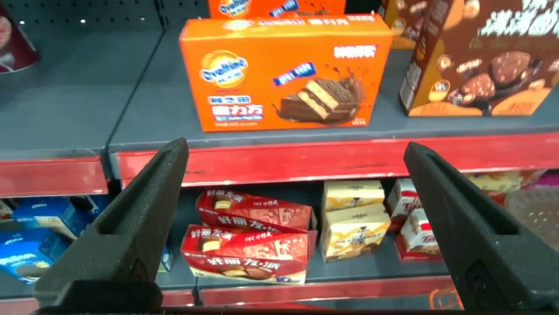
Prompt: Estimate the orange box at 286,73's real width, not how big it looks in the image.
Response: Looks like 99 millimeters.

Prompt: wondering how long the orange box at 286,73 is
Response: I'd put the orange box at 286,73 at 169 millimeters.

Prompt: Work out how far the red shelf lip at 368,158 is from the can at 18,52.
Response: Looks like 483 millimeters.

